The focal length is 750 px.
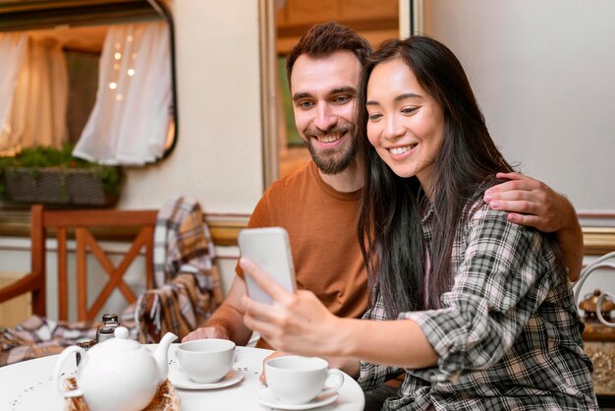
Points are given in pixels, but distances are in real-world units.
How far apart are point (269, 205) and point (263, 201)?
0.03m

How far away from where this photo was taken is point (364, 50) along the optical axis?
2346 millimetres

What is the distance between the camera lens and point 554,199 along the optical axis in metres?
1.66

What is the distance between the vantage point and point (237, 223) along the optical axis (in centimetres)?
376

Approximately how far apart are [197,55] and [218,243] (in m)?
0.95

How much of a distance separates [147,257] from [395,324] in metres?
2.66

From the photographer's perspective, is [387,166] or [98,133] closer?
[387,166]

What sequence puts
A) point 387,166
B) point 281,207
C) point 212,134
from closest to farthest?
point 387,166 → point 281,207 → point 212,134

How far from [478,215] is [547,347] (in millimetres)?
330

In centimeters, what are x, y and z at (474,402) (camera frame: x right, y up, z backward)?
(35, -41, -159)

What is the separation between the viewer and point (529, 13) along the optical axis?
2.99 m

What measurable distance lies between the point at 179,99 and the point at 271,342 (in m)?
2.83

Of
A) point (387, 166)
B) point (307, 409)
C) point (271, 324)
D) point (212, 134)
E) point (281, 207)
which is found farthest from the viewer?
point (212, 134)

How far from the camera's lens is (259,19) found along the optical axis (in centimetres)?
364

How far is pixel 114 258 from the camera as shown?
4043 millimetres

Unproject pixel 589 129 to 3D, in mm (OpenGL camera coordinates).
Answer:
(1128, 304, -3010)

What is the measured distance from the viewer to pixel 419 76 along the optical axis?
1.66 meters

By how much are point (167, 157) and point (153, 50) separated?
56 cm

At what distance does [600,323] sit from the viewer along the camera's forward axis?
2.55 meters

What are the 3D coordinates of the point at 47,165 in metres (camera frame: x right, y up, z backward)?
(-1.38, 0.21, -4.01)

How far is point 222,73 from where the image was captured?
376 centimetres

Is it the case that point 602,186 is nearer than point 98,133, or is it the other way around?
point 602,186

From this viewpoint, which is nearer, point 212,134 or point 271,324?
point 271,324
